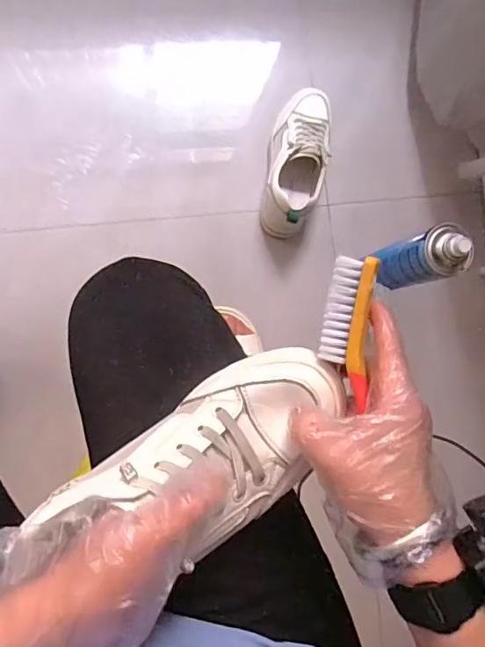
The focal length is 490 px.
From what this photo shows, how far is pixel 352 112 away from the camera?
2.899 feet

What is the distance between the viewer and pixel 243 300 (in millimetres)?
767

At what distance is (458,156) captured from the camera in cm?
74.0

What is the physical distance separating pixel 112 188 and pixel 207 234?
0.161 m

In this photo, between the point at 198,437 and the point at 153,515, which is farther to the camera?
the point at 198,437

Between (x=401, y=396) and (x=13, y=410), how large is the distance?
0.604 m

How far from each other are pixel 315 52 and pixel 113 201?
43.2 centimetres

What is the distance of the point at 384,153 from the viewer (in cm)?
90.3

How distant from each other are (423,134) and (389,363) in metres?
0.615

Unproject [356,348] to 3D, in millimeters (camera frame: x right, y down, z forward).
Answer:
(70, 15, 301)

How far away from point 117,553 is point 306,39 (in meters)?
0.851

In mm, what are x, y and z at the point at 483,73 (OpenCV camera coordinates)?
(327, -339, 669)

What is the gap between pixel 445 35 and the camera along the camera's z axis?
0.704 meters

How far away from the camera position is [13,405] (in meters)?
0.710

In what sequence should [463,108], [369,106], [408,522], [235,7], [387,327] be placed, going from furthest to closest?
[369,106] → [235,7] → [463,108] → [387,327] → [408,522]

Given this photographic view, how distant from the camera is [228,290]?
758 millimetres

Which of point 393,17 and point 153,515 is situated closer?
point 153,515

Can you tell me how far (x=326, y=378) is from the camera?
12.32 inches

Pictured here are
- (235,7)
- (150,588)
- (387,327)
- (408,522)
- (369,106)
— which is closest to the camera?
(150,588)

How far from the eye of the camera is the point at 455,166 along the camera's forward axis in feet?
2.461

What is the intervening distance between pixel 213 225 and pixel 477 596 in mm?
574

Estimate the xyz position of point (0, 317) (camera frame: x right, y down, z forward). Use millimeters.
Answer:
(-345, -8, 701)
